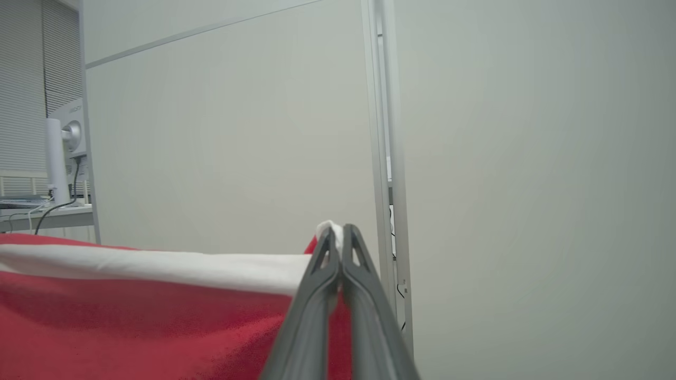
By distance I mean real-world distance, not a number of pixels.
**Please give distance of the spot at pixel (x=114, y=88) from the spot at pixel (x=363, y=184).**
about 86 centimeters

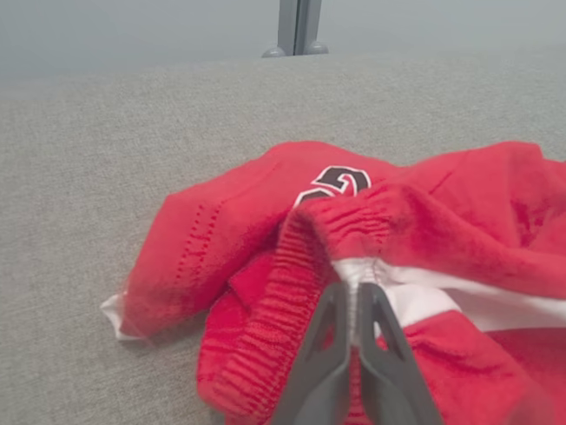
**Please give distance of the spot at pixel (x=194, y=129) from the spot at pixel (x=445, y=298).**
about 20 centimeters

